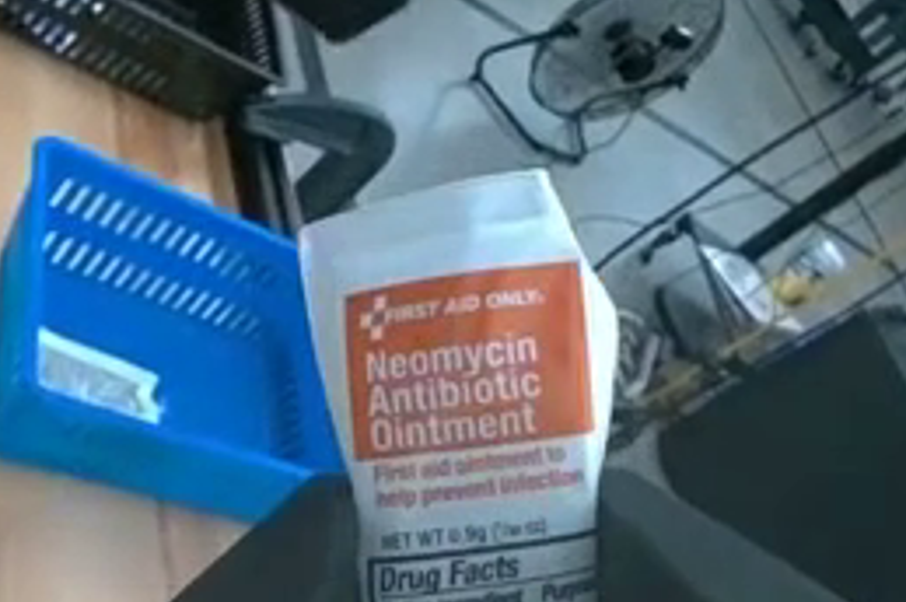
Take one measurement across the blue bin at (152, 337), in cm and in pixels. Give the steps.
True size ≈ 11.6 cm
Edge pixels: (135, 491), (209, 203)
Apparent size = √((209 − 135)² + (491 − 203)²) = 297 px
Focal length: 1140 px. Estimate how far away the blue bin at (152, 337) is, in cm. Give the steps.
Depth = focal length × true size / apparent size = 1140 × 11.6 / 297 = 44.5 cm
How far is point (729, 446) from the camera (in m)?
2.44
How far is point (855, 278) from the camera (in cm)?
308.5
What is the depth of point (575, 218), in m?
2.99
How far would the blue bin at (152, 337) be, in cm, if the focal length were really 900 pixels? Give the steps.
Depth = focal length × true size / apparent size = 900 × 11.6 / 297 = 35.2 cm
